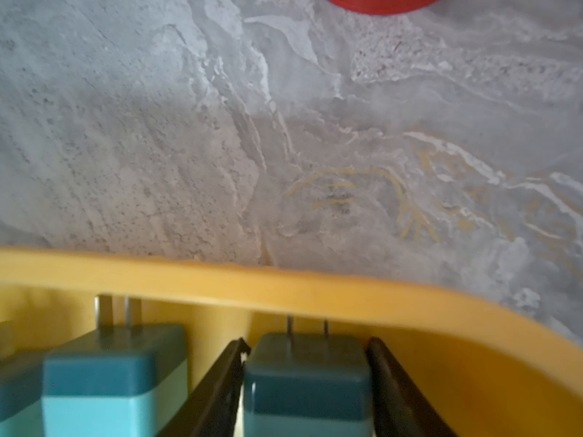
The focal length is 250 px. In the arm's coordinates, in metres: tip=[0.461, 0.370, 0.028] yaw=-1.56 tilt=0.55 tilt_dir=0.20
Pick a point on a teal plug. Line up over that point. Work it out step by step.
Teal plug: at (308, 378)
Where the gripper would land: (311, 355)
Gap right in the image: about 0.002 m
Gap up in the image: about 0.004 m
Image right, in the arm's axes = (cos(yaw), sin(yaw)) = (cos(-1.56), sin(-1.56)) = (0.011, -1.000)
Image up, in the arm's axes = (-sin(yaw), cos(yaw)) = (1.000, 0.011)
Move = gap right * image right + gap up * image up = 0.002 * (0.011, -1.000) + 0.004 * (1.000, 0.011) = (0.004, -0.002) m
New position = tip + move = (0.461, 0.370) + (0.004, -0.002) = (0.465, 0.368) m
Length of the move = sqrt(0.004^2 + (-0.002)^2) = 0.004 m
Lined up to begin with (within 0.02 m)? 0.004 < 0.02, so yes
